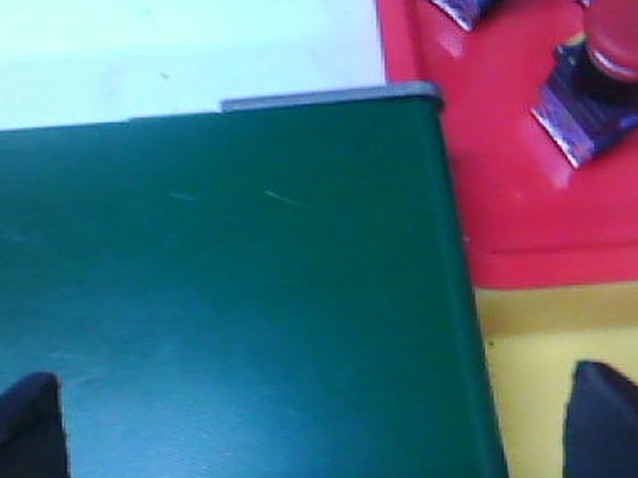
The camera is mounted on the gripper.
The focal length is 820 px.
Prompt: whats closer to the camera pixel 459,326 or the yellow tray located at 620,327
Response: The closer one is pixel 459,326.

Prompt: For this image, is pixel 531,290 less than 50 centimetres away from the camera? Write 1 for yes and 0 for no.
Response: 1

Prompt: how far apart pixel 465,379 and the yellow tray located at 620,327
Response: Around 10.5 centimetres, point to point.

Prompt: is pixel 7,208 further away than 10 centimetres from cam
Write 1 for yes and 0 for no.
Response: 1

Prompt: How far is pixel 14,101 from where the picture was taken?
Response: Close to 36.4 centimetres.

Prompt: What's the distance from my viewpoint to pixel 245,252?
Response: Somewhere near 27.4 centimetres.

